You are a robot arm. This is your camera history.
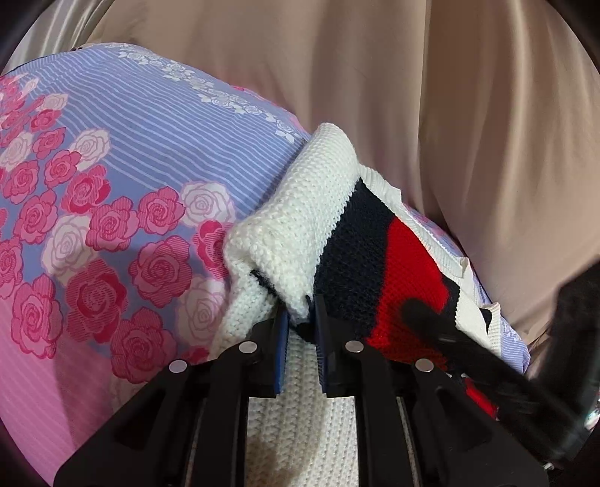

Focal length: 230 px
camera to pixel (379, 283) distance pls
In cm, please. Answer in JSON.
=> {"answer_cm": 13.4}
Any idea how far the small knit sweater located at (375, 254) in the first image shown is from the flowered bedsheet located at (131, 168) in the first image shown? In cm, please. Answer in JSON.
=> {"answer_cm": 16.1}
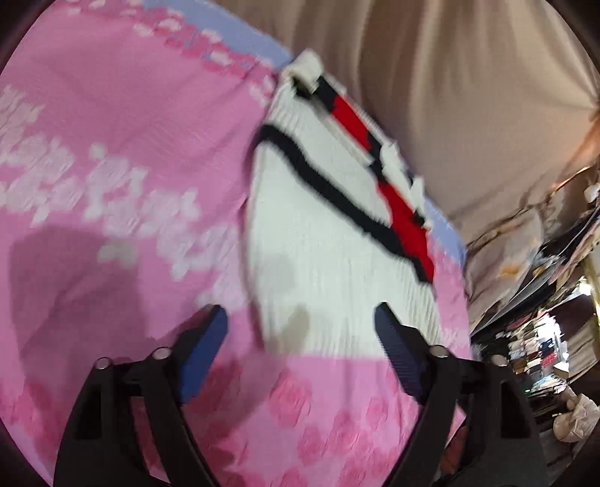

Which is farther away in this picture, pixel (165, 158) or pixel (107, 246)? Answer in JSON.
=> {"answer": "pixel (165, 158)"}
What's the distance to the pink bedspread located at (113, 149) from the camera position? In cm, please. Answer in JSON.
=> {"answer_cm": 9.6}
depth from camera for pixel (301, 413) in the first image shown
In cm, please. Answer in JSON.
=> {"answer_cm": 8.5}
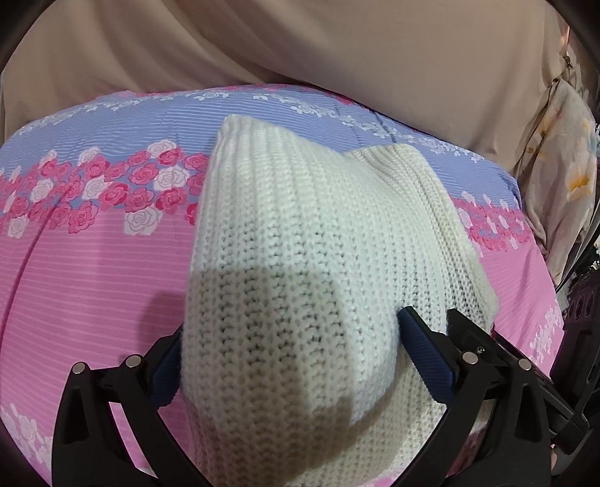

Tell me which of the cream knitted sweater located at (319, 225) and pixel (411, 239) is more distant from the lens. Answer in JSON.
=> {"answer": "pixel (411, 239)"}
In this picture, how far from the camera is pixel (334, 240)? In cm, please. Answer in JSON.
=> {"answer_cm": 10.8}
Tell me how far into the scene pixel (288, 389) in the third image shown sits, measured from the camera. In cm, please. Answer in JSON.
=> {"answer_cm": 7.5}
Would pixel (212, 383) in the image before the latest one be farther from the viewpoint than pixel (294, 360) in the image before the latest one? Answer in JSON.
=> {"answer": false}
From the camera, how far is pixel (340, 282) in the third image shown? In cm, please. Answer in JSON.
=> {"answer_cm": 9.9}
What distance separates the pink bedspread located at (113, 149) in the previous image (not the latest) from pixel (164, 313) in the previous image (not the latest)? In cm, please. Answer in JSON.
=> {"answer_cm": 10.1}
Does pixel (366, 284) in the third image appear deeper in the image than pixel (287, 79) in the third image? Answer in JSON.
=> {"answer": false}
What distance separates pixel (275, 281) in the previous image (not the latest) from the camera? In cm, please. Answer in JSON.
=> {"answer_cm": 14.6}
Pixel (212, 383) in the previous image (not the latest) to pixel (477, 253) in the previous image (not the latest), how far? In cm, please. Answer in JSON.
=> {"answer_cm": 110.6}
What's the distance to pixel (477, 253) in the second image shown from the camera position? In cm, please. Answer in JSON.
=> {"answer_cm": 80.8}
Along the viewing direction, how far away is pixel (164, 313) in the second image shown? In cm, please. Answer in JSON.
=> {"answer_cm": 9.5}
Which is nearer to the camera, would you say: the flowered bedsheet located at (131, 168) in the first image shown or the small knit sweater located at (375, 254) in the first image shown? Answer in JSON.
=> {"answer": "flowered bedsheet"}
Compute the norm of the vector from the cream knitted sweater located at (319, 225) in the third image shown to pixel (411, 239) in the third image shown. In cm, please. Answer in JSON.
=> {"answer_cm": 6.4}
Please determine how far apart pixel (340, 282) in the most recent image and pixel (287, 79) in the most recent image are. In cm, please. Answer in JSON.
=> {"answer_cm": 45.2}
